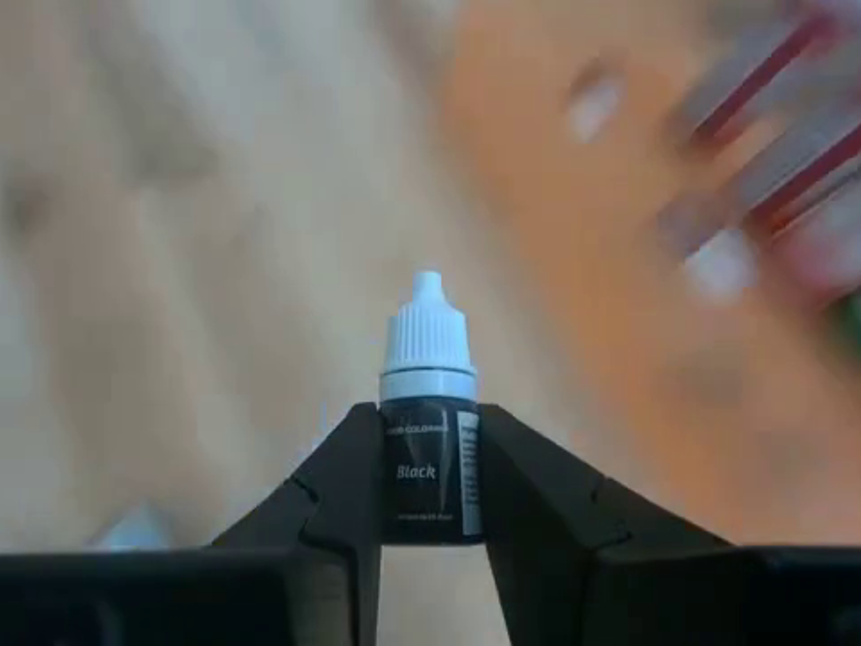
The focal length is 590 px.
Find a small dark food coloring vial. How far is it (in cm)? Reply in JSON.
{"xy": [431, 496], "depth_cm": 9.1}
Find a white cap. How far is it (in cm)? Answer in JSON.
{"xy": [427, 370], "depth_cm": 9.9}
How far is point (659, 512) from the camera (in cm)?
6.5
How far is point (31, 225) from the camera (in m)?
0.191
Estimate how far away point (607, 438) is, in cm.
20.7
